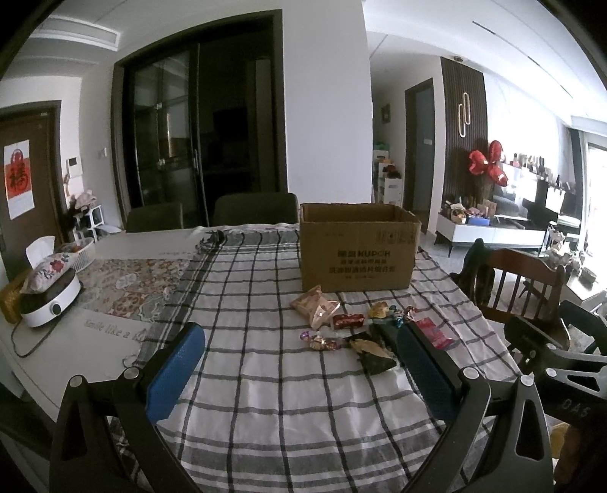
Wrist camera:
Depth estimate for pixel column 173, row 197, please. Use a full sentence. The camera sees pixel column 173, row 197 at a depth of 1.73 metres.
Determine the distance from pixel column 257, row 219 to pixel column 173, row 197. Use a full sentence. The 3D distance between pixel column 257, row 219 and pixel column 173, row 197 comes to 1.25 metres.
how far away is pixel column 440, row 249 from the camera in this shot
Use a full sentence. From the viewpoint of this photo, pixel column 440, row 249 is 2.30 metres away.
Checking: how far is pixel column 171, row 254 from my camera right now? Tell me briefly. The camera depth at pixel column 171, row 254 is 0.67 metres.
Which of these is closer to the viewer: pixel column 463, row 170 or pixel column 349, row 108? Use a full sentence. Of pixel column 463, row 170 and pixel column 349, row 108, the shallower in depth is pixel column 349, row 108.
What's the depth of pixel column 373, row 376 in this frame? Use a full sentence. Measured from the camera, pixel column 373, row 376 is 0.28 metres away.
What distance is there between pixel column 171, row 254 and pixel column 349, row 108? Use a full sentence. The distance separating pixel column 171, row 254 and pixel column 349, row 108 is roughly 1.40 metres.
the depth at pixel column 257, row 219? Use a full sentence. The distance between the lens and pixel column 257, row 219 is 0.93 metres.
